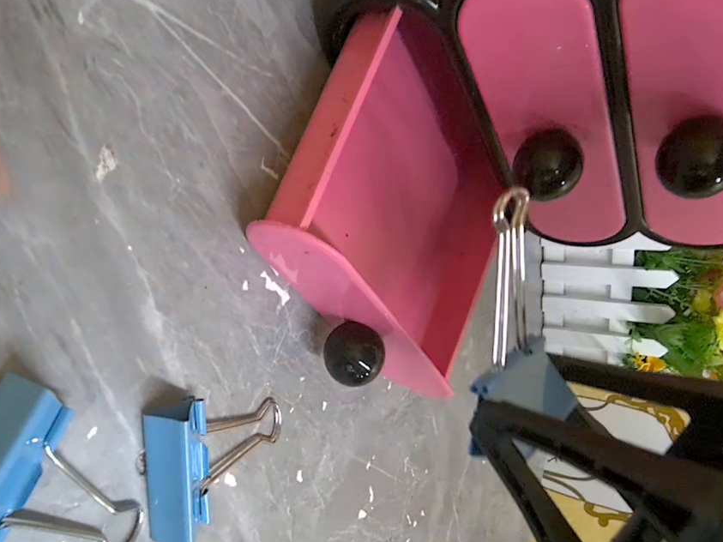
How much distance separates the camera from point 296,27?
27.5cm

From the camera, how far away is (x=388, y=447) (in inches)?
14.82

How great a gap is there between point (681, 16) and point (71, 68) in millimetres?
207

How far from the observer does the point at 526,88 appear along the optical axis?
27.4 cm

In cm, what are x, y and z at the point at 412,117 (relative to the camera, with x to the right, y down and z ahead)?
(2.6, -7.8, 34.0)

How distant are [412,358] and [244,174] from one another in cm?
12.2

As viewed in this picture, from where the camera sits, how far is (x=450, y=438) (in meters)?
0.470

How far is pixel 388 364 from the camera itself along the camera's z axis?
0.320 metres

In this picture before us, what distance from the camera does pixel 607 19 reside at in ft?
0.777

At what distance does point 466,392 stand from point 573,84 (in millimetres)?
279

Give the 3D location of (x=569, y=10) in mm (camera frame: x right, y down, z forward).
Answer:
(74, -88, 238)

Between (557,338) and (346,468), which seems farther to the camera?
(557,338)

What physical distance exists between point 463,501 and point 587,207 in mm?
281

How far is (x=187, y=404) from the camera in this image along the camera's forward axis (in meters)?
0.214

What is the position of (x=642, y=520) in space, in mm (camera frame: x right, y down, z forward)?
(86, 73, 184)

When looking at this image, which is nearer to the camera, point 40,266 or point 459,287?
point 40,266

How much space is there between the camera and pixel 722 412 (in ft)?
0.761

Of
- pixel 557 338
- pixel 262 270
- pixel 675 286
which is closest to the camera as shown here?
pixel 262 270

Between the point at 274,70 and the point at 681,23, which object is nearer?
the point at 681,23

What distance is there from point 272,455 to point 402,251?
139 millimetres

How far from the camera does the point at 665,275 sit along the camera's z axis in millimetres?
588

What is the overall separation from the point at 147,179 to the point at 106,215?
2.2 centimetres

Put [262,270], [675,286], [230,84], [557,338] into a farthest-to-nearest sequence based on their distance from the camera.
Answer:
[557,338], [675,286], [262,270], [230,84]
